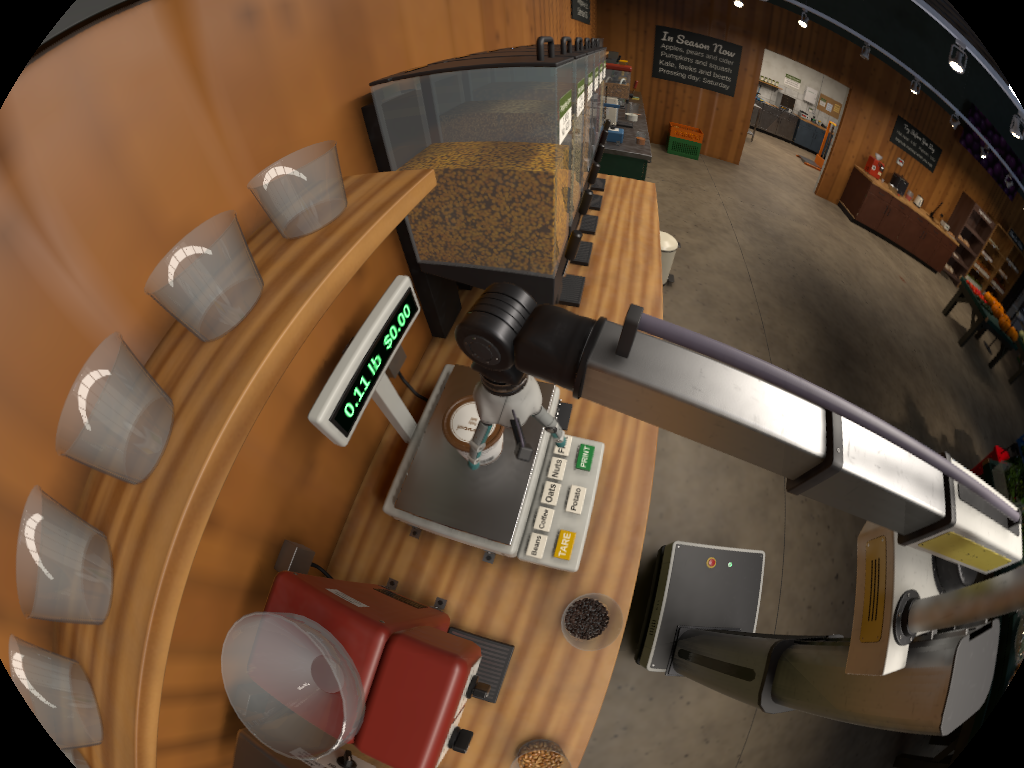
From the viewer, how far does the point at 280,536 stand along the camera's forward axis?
0.538 metres

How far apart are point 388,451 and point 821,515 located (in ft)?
7.511

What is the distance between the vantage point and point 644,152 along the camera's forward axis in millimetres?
1932

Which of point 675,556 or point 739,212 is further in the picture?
point 739,212

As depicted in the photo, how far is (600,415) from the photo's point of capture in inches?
34.66

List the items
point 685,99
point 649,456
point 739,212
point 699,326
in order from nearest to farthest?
point 649,456 → point 699,326 → point 739,212 → point 685,99

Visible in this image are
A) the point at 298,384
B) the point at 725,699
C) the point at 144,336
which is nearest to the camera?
the point at 144,336

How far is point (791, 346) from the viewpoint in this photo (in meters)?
2.062

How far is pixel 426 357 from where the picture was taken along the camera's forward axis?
3.346 feet

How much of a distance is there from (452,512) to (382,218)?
0.531 m

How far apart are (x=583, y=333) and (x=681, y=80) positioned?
590.7 cm

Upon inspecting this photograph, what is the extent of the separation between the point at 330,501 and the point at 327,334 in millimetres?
379

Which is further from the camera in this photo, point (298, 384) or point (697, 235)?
point (697, 235)

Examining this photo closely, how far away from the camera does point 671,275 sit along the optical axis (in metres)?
2.439

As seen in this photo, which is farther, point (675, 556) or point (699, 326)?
point (699, 326)

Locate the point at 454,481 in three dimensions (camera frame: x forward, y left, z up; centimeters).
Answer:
(68.1, 11.6, -19.6)

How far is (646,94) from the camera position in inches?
148.10

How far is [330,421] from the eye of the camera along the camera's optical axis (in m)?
0.442

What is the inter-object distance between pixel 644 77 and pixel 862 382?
494.1 centimetres

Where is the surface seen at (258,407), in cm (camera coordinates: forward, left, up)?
(23.5, 20.8, -1.9)

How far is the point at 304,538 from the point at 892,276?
641.4 centimetres

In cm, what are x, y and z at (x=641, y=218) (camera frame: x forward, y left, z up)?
(140.3, -59.1, 75.5)

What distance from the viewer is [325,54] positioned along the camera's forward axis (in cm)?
34.1
